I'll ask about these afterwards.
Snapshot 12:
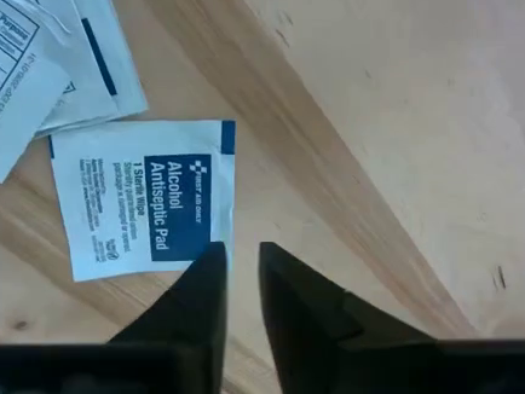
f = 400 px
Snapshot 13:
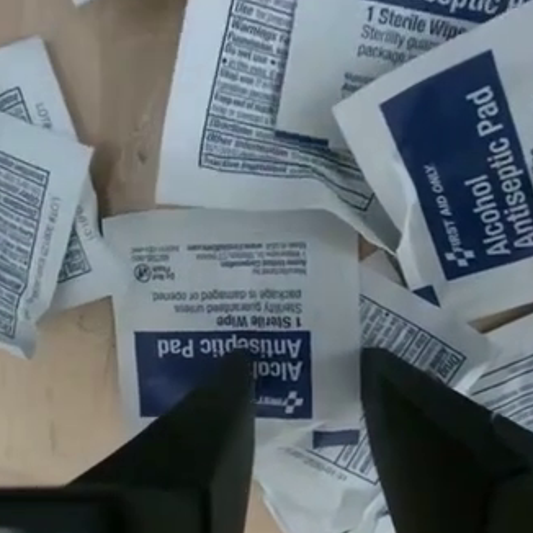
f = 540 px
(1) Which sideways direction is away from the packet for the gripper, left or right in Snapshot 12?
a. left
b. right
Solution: b
